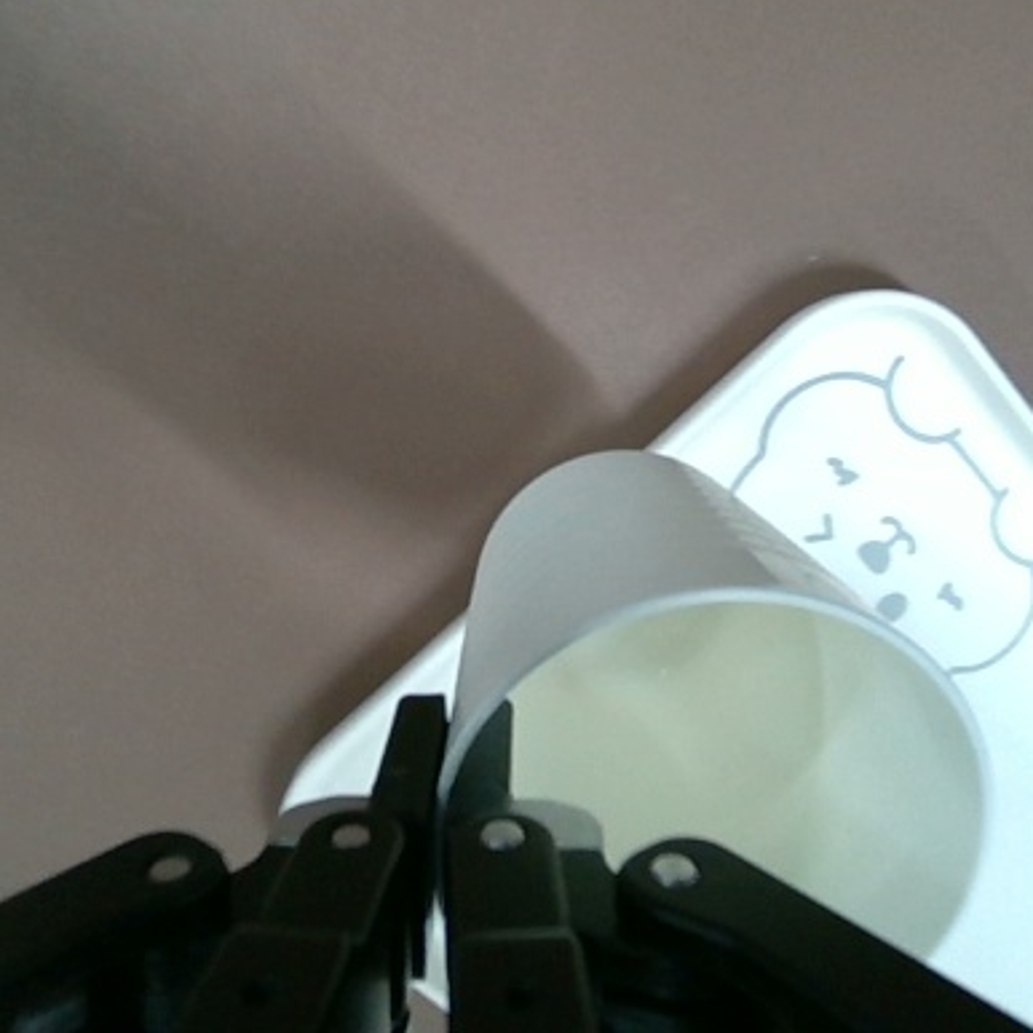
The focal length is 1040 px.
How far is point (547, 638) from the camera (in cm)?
13.3
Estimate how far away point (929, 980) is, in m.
0.095
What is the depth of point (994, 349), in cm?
26.7
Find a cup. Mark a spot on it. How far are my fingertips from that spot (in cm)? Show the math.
Where the fingertips would meet: at (451, 794), depth ≈ 16.4 cm
Cup: at (707, 691), depth ≈ 20.7 cm
Ahead = object depth - fingertip depth = 20.7 - 16.4 = 4.3 cm
Right of the fingertips ≈ 4.8 cm
Down from the fingertips ≈ -0.4 cm
Straight-line distance = √(ahead² + right² + down²) = √(4.3² + 4.8² + (-0.4)²) = 6.5 cm
